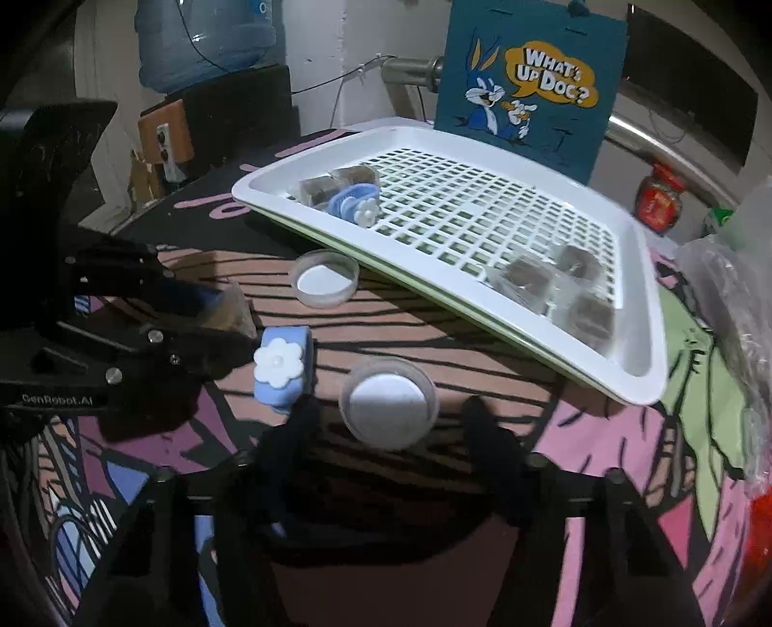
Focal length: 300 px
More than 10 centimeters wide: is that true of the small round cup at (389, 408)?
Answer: Nope
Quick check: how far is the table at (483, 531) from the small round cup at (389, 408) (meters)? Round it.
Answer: 0.07 meters
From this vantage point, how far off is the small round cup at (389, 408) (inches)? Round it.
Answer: 5 inches
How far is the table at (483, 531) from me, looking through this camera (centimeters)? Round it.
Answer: 9 centimeters
